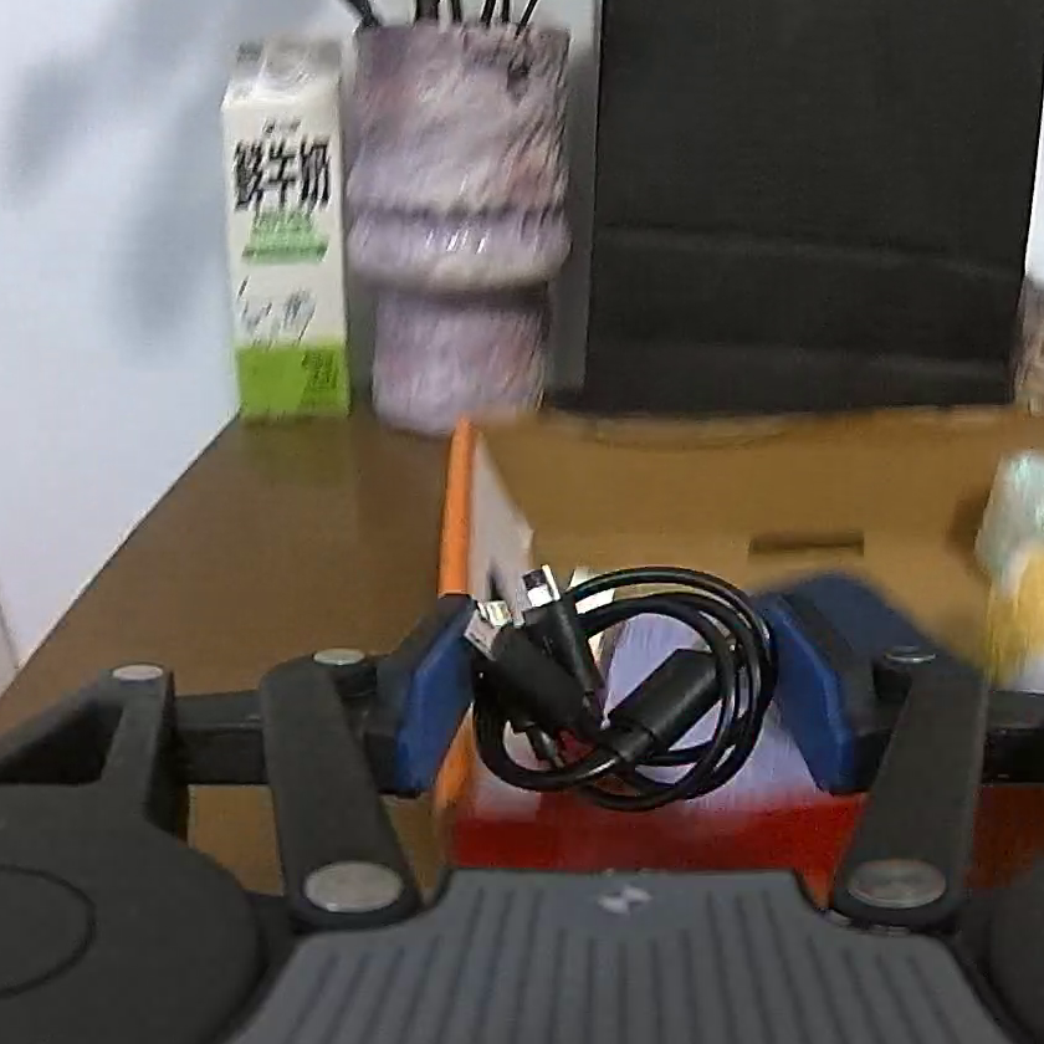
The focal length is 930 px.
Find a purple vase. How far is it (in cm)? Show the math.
Pixel: (459, 236)
Endpoints: (348, 228), (567, 226)
Size in pixels = sqrt((567 - 348)**2 + (228 - 226)**2) = 219 px
Actual size ~ 12.8 cm
Distance = focal length * actual size / size in pixels = 930 * 12.8 / 219 = 54.4 cm
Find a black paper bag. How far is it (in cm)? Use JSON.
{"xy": [818, 80], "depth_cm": 48.9}
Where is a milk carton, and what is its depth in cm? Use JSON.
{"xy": [279, 107], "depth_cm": 50.1}
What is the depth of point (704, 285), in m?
0.524
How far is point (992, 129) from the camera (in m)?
0.484
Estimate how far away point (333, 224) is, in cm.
53.2
